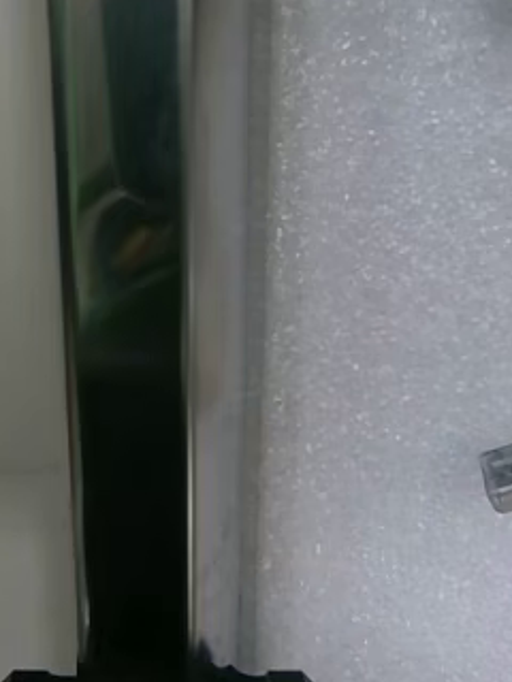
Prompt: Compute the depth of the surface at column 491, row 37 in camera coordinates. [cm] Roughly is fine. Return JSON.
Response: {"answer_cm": 10}

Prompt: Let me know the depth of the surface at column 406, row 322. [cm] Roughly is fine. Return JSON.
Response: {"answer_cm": 11}

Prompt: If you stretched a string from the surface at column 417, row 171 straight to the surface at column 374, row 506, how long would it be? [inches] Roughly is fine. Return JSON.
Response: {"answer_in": 2}

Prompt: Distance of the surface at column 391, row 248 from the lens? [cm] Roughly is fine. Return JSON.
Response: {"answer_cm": 11}

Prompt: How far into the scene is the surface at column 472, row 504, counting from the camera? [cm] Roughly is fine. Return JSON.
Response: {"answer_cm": 12}

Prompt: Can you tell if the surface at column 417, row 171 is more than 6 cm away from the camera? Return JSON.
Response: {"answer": true}

